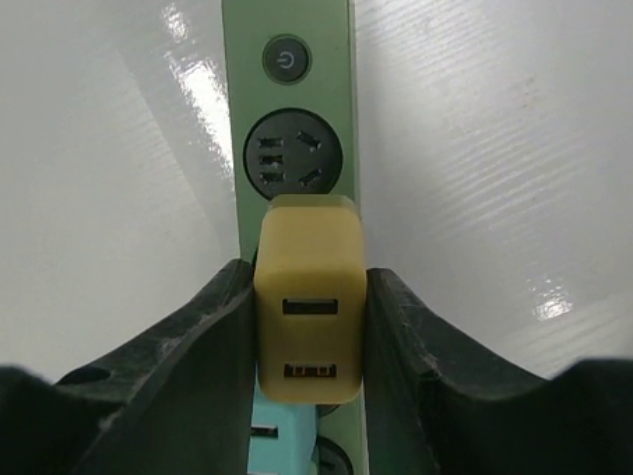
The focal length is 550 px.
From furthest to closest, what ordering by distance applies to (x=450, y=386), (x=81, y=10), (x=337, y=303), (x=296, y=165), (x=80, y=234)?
1. (x=80, y=234)
2. (x=81, y=10)
3. (x=296, y=165)
4. (x=337, y=303)
5. (x=450, y=386)

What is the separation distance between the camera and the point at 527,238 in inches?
9.03

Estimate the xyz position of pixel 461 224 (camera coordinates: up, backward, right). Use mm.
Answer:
(6, -231, 61)

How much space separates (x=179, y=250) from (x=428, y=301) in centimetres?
11.3

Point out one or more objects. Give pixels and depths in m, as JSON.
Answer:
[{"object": "green power strip", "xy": [292, 139], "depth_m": 0.197}, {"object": "yellow plug", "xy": [308, 298], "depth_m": 0.125}, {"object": "teal adapters", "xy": [275, 450], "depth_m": 0.182}, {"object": "power button", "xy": [284, 60], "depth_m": 0.190}]

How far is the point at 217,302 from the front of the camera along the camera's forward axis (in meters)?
0.108

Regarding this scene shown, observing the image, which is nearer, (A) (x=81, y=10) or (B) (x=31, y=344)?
(A) (x=81, y=10)

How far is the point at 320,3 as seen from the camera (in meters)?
0.184

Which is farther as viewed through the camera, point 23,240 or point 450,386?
point 23,240

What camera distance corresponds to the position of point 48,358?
0.272 metres

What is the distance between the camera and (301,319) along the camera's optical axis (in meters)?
0.126

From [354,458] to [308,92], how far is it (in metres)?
0.152

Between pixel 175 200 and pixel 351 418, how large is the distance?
0.391 feet

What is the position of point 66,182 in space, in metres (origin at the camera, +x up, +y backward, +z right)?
(0.025, -0.244, -0.112)

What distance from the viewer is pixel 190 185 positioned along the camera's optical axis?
238 mm

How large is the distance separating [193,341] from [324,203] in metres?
0.076

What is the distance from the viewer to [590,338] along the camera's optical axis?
239mm

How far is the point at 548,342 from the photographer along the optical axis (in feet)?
0.793
